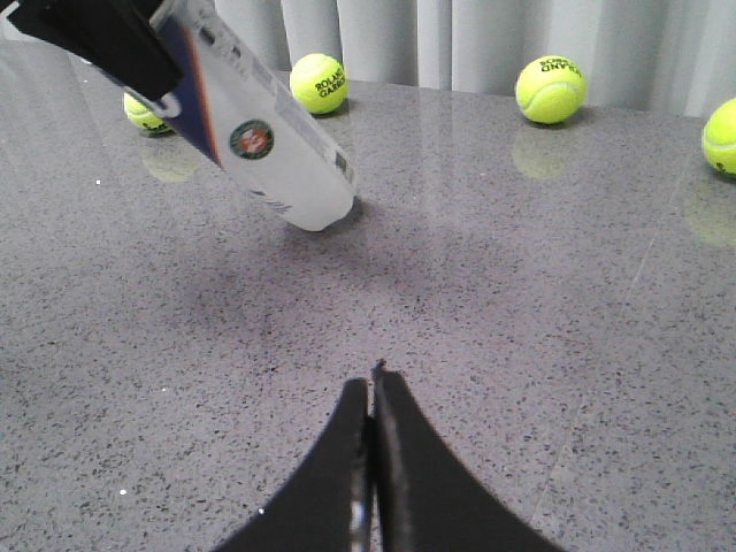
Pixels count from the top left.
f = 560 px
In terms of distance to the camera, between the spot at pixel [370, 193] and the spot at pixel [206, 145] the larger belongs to the spot at pixel [370, 193].
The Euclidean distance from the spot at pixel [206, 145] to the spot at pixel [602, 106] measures 471 millimetres.
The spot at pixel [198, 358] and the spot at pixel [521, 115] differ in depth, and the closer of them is the spot at pixel [198, 358].
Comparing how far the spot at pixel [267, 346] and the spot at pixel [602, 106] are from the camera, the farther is the spot at pixel [602, 106].
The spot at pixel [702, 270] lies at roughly 383 millimetres from the camera.
